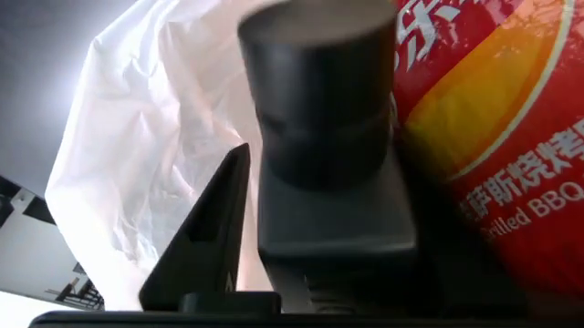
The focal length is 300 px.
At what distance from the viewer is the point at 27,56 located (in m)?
0.340

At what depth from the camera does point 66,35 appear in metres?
0.320

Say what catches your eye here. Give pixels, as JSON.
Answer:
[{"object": "red-and-yellow snack packet", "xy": [512, 136]}]

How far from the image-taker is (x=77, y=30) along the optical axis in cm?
31.5

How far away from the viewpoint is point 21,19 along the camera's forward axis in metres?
0.311

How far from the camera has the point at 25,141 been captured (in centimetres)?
41.9

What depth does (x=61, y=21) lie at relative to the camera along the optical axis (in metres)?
0.310
